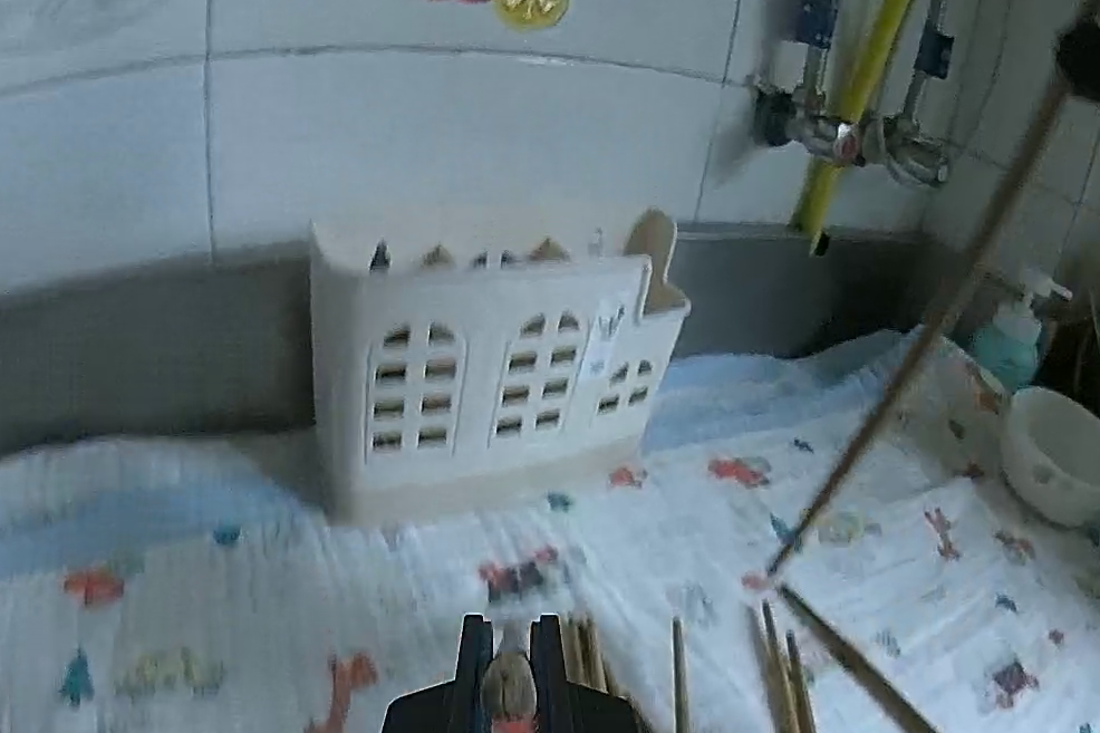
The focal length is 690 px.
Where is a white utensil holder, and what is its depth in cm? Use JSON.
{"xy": [488, 378], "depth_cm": 31.4}
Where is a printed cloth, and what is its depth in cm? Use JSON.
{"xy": [8, 635], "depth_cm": 25.3}
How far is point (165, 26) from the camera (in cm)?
24.9
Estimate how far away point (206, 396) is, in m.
0.358
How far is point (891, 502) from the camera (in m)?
0.413
